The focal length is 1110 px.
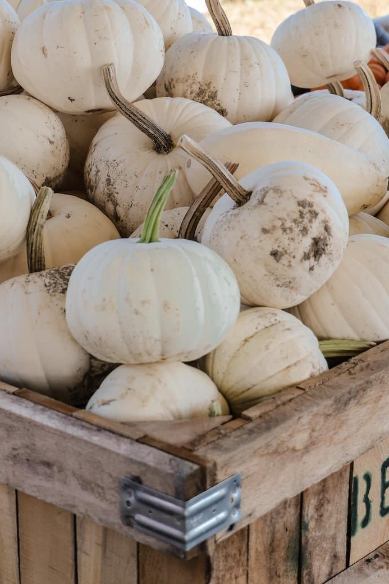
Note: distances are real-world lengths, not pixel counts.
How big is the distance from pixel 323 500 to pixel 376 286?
33 cm

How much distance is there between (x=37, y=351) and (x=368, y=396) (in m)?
0.47

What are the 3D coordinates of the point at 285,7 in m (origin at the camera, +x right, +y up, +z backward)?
(0.74, 2.30, -9.20)

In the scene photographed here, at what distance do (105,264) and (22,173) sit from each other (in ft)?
1.26

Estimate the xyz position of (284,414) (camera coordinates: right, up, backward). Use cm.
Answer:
(12, -16, -145)

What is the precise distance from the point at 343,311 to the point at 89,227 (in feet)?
1.47

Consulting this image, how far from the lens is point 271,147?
1777mm

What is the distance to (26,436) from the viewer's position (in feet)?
4.73

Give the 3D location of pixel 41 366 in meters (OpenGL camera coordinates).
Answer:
(-0.22, -0.11, -1.58)

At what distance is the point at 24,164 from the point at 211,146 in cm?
33

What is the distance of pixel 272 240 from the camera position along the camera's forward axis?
5.12ft

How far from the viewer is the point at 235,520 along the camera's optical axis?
1366mm

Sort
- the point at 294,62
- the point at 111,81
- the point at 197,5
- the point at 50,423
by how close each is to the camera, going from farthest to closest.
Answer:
the point at 197,5, the point at 294,62, the point at 111,81, the point at 50,423

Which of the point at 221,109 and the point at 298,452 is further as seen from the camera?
the point at 221,109

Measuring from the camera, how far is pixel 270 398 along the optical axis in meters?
1.49

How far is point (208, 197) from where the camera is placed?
5.44 ft

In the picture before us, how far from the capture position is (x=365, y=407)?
156 cm

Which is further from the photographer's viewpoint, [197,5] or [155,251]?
[197,5]

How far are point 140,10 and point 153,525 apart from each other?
978 millimetres

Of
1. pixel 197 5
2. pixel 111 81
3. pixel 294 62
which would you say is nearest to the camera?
pixel 111 81

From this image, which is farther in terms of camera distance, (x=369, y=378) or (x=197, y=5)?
(x=197, y=5)

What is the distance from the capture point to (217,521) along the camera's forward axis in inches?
52.5

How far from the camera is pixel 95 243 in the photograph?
5.99 feet
